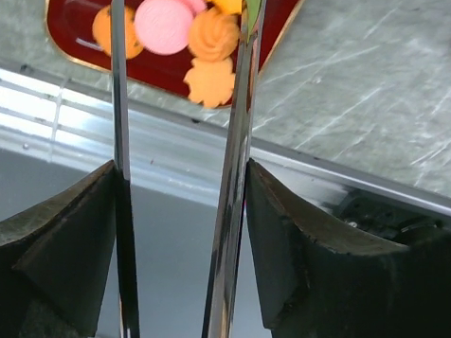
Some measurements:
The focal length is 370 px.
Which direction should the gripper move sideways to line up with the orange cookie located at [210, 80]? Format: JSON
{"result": "right"}
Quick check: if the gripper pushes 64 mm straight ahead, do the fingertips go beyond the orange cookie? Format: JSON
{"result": false}
